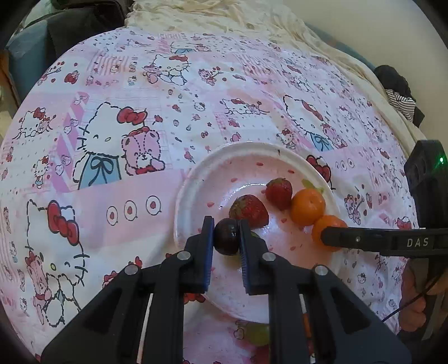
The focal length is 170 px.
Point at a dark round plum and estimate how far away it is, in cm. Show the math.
Position in the image: (227, 235)
Edges: (226, 217), (226, 255)
Apparent size = 255 - 217 = 38 px
Actual size ≈ 2.5 cm
Depth = focal length · actual size / apparent size = 170 · 2.5 / 38 = 11.2 cm
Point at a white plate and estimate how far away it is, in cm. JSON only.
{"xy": [193, 179], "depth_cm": 16.2}
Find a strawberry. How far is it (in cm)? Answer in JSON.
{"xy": [249, 210], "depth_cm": 15.6}
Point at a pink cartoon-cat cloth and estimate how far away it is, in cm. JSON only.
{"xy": [112, 126], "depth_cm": 17.4}
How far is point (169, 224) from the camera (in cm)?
14.3
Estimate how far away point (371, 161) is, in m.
0.271
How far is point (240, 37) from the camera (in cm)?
53.3
